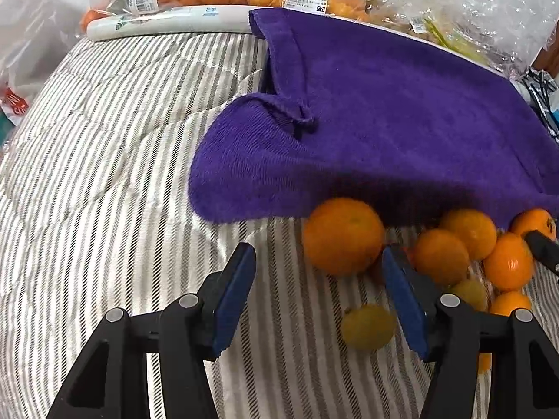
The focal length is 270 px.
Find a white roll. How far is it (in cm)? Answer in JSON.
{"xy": [171, 22], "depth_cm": 22.4}
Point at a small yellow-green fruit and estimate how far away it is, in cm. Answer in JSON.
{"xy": [367, 325], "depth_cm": 10.8}
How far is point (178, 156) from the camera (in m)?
0.156
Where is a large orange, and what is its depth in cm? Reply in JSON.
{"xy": [342, 235], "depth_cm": 12.0}
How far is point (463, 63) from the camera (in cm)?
27.9
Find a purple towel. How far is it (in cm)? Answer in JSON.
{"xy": [367, 122], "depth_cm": 20.2}
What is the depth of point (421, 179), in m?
0.138
